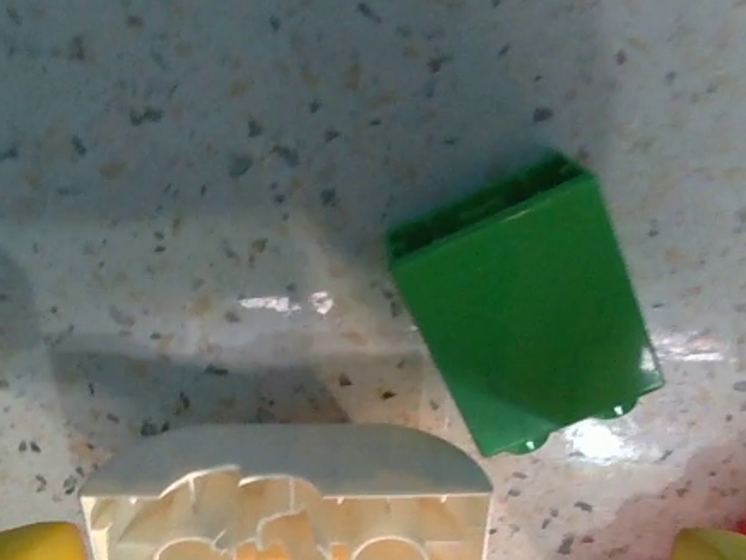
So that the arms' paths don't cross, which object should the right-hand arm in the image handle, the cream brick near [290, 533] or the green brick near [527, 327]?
the green brick
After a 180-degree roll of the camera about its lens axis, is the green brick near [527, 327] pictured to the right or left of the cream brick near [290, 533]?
left
